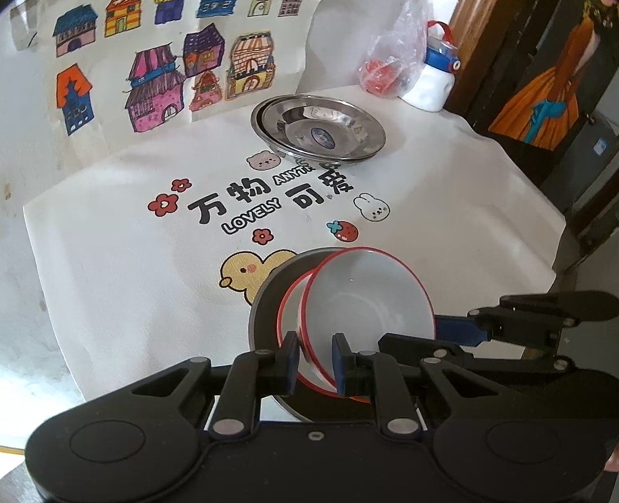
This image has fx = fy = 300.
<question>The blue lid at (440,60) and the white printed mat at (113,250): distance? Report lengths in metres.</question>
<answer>0.598 metres</answer>
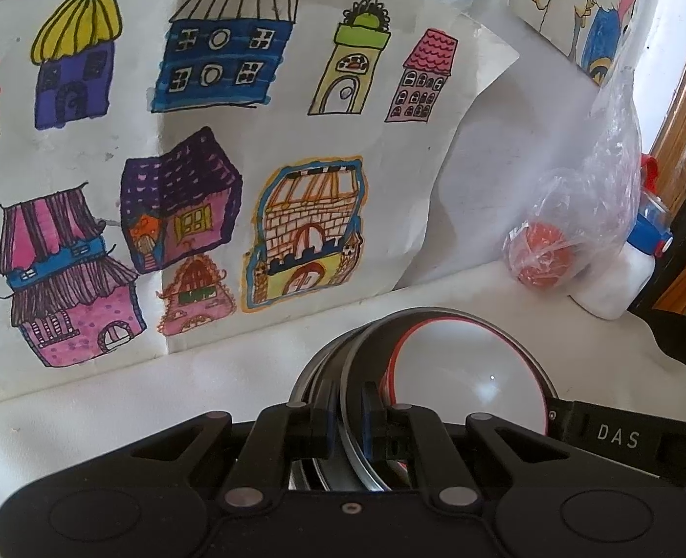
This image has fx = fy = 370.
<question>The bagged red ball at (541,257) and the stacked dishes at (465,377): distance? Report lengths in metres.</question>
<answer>0.214 metres</answer>
